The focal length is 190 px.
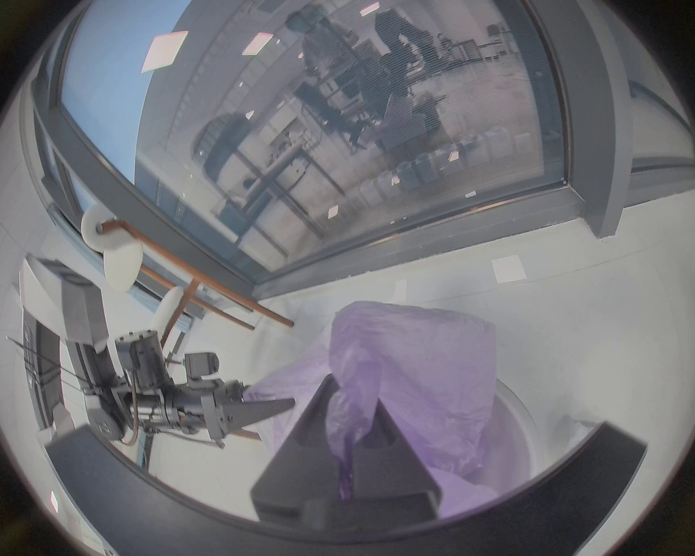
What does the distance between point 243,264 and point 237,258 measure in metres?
0.057

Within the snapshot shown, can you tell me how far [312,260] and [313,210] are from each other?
0.232 metres

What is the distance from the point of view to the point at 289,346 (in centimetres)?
64.9

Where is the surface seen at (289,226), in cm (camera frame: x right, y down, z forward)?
(-21.7, -20.1, 68.0)

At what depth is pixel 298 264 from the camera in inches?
33.09

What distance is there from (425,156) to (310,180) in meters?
0.318

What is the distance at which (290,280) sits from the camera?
82.4 cm

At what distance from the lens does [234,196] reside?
576mm

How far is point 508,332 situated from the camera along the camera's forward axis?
28.5cm

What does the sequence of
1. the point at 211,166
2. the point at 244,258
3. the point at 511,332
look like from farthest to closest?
the point at 244,258 > the point at 211,166 > the point at 511,332

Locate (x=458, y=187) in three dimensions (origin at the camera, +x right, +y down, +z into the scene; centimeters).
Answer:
(30.3, -24.7, 42.7)

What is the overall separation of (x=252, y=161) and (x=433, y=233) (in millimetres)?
558

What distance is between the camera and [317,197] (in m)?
0.548

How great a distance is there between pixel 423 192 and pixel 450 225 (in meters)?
0.119

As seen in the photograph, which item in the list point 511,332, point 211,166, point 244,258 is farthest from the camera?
point 244,258

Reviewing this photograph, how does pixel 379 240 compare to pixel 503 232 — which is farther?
pixel 379 240

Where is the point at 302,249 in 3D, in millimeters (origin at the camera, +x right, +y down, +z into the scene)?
(-192, -130, 790)

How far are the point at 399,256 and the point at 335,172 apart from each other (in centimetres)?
29.8

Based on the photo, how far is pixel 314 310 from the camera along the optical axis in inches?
26.32

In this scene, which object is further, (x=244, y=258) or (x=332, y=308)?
(x=244, y=258)

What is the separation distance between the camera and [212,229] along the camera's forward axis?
0.752 metres

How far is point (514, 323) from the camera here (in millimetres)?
284

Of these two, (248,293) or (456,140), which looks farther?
(248,293)
